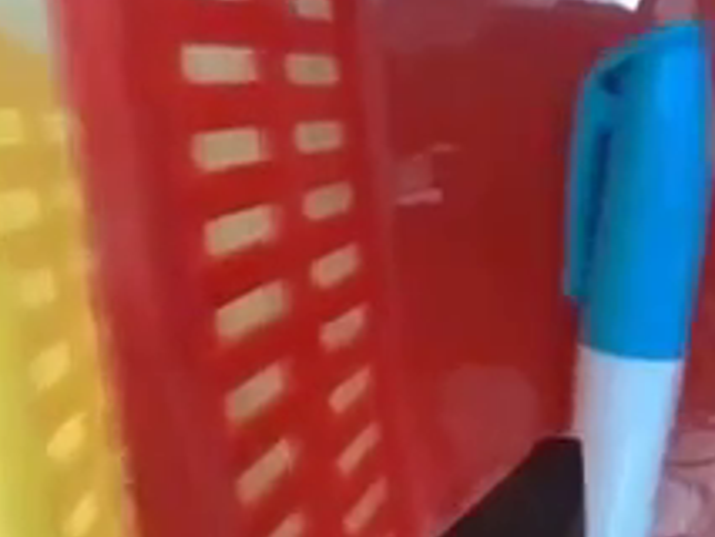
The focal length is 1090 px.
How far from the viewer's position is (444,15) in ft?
0.42

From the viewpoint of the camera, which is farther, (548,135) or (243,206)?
(548,135)

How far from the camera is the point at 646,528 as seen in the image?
0.12 metres

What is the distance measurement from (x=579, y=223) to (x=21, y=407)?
0.07 metres

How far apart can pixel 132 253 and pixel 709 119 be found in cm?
7.4

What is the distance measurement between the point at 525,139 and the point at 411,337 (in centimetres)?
2.7

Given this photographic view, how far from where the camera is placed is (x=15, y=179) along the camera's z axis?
0.09 m

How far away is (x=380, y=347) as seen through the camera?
0.13 meters

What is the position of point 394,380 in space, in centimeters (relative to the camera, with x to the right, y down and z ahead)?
(0.5, 1.4, 13.4)

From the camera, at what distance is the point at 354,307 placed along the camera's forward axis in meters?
0.12

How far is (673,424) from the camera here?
0.13 m

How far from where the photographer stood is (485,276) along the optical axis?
0.13 metres

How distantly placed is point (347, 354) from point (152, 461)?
1.56 inches

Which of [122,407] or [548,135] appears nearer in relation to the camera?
[122,407]

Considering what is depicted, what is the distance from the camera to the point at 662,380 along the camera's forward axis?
121 mm

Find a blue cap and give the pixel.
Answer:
(629, 317)

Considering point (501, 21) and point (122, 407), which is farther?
point (501, 21)

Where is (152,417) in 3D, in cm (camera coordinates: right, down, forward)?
(-1.4, 1.1, 8.4)
